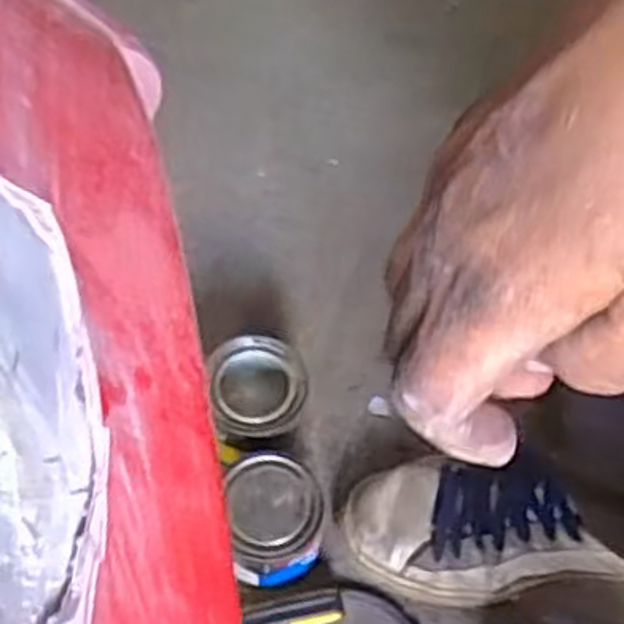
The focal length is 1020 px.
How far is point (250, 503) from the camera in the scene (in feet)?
2.126

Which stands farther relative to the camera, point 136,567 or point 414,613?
point 414,613

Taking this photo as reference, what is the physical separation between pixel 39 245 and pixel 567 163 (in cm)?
11.9

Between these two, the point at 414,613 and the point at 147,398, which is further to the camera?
the point at 414,613

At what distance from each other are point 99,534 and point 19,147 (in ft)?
0.313

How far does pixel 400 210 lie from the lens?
0.847m

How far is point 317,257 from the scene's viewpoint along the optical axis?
32.61 inches

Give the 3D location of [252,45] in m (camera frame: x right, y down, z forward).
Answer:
(-0.055, -0.237, 0.931)

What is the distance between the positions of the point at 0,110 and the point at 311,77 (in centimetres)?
70.5

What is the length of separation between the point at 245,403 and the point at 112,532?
58.7 cm

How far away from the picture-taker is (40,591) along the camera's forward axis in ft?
0.554

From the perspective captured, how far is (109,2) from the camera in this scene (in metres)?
0.949

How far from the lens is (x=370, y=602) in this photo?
69.2 cm

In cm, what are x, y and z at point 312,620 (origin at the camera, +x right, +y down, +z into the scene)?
(0.0, 20.3, 66.0)

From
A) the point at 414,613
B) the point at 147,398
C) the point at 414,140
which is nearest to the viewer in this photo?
the point at 147,398

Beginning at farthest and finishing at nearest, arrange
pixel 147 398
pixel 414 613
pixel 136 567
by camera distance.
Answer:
1. pixel 414 613
2. pixel 147 398
3. pixel 136 567

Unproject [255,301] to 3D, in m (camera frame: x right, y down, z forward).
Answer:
(-0.045, -0.007, 0.807)

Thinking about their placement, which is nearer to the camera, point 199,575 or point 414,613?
point 199,575

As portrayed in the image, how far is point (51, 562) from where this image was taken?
0.174m

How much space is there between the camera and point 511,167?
0.819 ft

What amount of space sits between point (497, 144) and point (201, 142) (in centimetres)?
64.7

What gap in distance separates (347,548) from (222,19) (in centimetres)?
50.7

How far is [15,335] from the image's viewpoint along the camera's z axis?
193 millimetres
